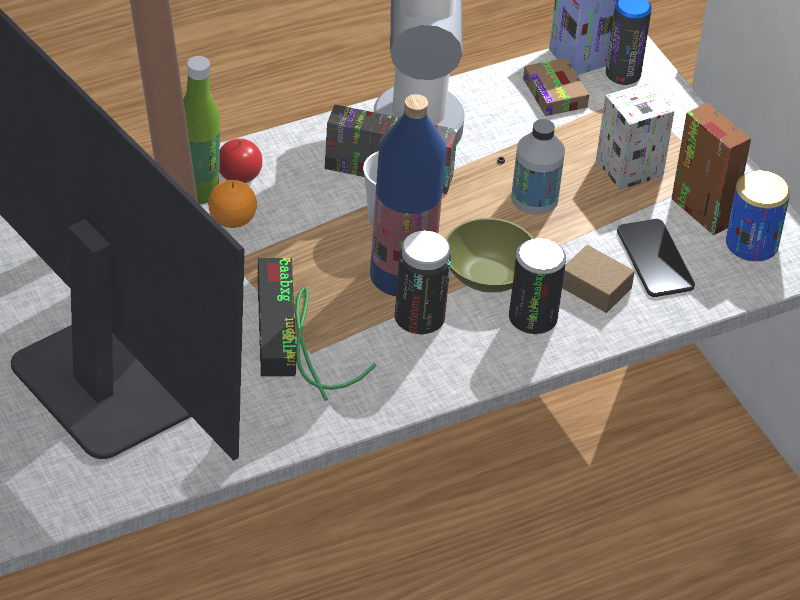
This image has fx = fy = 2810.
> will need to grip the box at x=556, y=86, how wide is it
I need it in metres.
0.07 meters
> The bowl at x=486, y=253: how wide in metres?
0.10 meters
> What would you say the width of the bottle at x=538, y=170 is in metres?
0.06 meters
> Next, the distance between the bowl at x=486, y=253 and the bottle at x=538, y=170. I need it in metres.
0.14 meters
